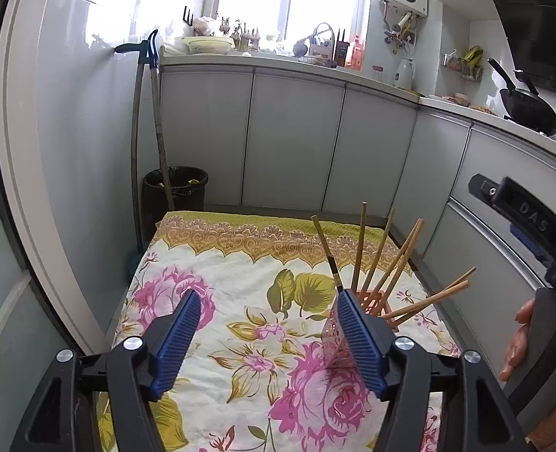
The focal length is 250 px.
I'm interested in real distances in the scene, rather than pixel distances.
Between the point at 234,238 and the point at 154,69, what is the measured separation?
49.8 centimetres

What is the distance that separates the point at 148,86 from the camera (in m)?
0.778

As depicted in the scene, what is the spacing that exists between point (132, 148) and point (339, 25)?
1.610 m

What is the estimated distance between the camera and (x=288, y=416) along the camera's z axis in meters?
0.251

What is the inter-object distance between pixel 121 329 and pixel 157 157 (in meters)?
0.913

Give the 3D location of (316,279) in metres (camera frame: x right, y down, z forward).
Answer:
(0.077, 0.105, 0.488)

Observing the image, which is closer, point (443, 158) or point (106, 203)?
point (106, 203)

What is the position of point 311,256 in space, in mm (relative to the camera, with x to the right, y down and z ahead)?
(73, 67, 548)

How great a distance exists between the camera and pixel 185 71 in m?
0.859

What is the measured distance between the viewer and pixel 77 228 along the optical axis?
1.501 ft

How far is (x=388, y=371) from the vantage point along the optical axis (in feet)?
0.230

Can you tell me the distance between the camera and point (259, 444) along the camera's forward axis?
213mm

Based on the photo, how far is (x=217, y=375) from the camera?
11.44 inches

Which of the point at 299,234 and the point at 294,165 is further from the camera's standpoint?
the point at 294,165

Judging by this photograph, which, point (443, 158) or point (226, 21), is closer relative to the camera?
point (443, 158)

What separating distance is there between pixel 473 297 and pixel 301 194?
2.958 ft

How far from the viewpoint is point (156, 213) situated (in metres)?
0.868
